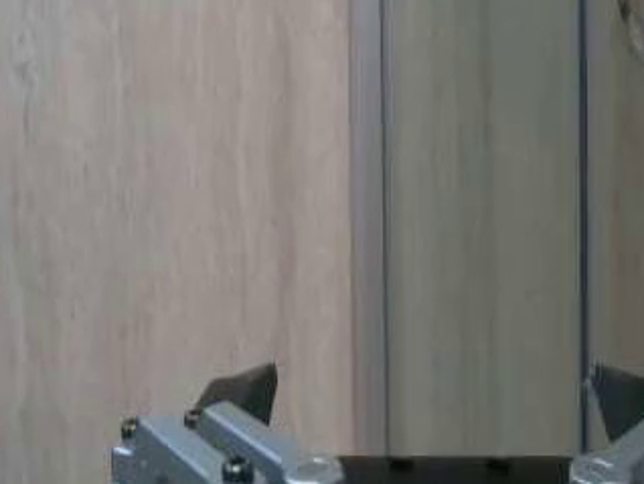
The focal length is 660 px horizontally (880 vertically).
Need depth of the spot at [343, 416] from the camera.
83.6 centimeters.
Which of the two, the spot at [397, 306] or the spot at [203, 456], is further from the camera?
The spot at [397, 306].
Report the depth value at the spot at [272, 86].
78.2 centimeters.
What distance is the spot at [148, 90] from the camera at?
74.4 centimeters.
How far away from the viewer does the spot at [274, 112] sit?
78.5 centimeters.
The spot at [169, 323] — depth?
77.2 centimeters.
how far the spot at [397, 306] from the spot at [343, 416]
12.7 centimeters.
